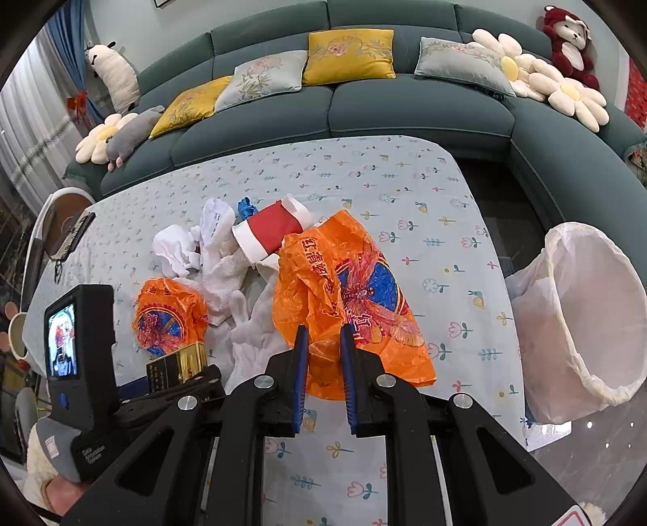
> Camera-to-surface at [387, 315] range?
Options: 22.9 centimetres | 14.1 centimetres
14.1 centimetres
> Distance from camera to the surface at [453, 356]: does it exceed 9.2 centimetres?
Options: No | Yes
Yes
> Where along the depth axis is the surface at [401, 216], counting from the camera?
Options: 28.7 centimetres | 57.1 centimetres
28.7 centimetres
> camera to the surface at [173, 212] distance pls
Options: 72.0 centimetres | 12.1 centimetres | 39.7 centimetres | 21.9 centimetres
39.7 centimetres
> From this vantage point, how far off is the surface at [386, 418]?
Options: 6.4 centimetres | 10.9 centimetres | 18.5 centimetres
6.4 centimetres
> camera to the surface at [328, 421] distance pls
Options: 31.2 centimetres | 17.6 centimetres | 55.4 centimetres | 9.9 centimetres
17.6 centimetres
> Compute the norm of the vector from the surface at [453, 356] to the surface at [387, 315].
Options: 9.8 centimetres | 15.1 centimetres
9.8 centimetres
